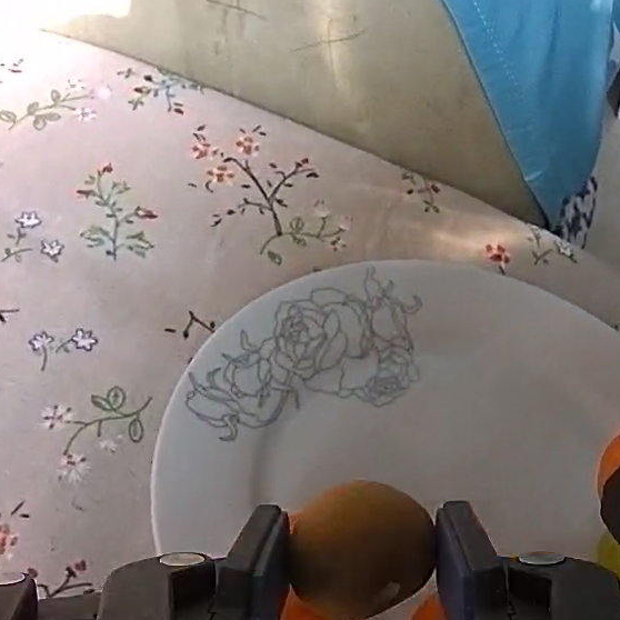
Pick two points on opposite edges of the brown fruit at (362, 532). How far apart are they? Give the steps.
Real size: about 2.5 cm
Endpoints: (362, 481), (362, 619)
Apparent size = 619 - 481 = 138 px
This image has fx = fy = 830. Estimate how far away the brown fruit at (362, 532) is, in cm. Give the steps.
Depth = focal length * real size / apparent size = 830 * 2.5 / 138 = 15.0 cm
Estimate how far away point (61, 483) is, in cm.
23.5
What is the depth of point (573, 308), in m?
0.322
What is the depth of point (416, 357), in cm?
29.8
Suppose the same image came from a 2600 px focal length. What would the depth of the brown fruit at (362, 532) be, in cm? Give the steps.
Depth = focal length * real size / apparent size = 2600 * 2.5 / 138 = 47.1 cm
